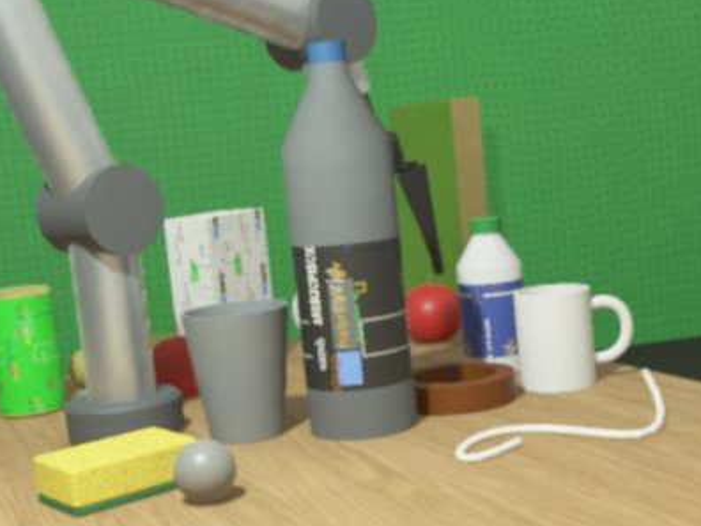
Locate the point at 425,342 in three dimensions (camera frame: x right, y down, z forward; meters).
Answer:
(0.083, 0.088, 1.351)

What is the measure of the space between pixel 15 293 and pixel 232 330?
30.0 cm

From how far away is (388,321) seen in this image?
3.147 ft

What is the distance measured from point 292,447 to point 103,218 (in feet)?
0.788

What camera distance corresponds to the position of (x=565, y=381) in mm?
1060

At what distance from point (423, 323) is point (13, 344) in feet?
1.425

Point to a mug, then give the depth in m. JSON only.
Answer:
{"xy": [562, 337], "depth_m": 1.056}

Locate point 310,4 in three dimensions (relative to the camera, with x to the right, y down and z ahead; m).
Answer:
(-0.037, -0.238, 1.137)

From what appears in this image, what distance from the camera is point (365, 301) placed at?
94.9 centimetres

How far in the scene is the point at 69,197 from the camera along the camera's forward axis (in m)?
1.002

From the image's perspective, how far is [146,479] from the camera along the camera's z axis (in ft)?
2.800

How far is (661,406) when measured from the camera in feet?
3.115

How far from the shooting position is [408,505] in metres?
0.779

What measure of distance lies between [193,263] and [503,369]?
367 millimetres

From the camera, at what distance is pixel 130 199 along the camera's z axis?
101.0 centimetres
